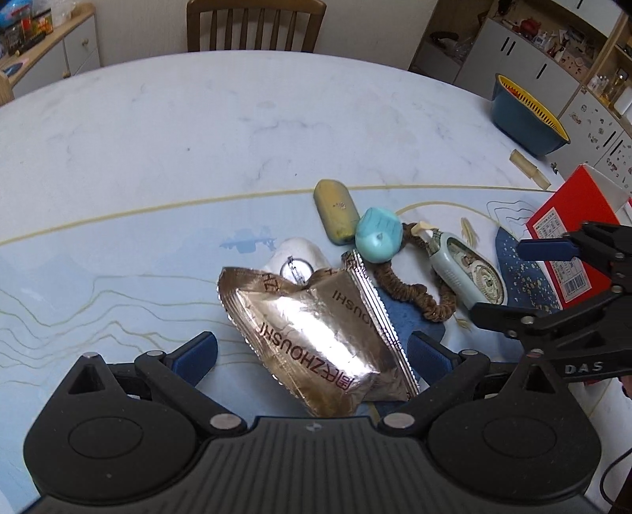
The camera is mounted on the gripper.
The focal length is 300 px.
- How far away from the viewer does the point at [383, 393] sit?
(A) 0.129 metres
(B) 0.072 metres
- A
- How far away from the viewer does the point at [245, 376] sit?
(A) 0.322 metres
(B) 0.151 metres
- B
- How far away from the viewer does the point at [166, 155] sit?
(A) 0.048 metres
(B) 0.102 metres
(C) 0.219 metres
- C
